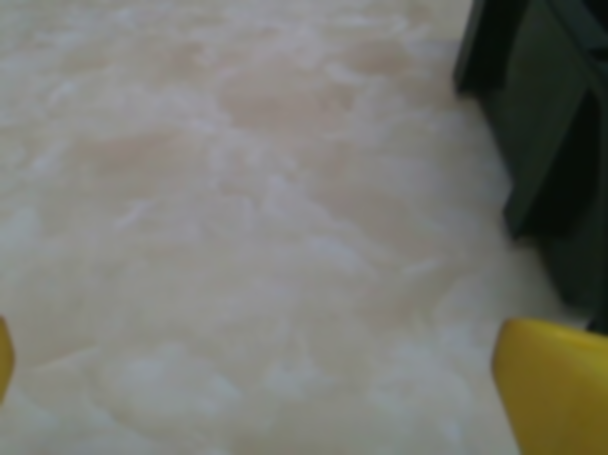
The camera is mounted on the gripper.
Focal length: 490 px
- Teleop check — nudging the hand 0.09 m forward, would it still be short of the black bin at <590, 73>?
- no
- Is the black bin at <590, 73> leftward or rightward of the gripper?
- right
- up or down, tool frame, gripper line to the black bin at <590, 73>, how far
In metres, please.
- 0.037 m up
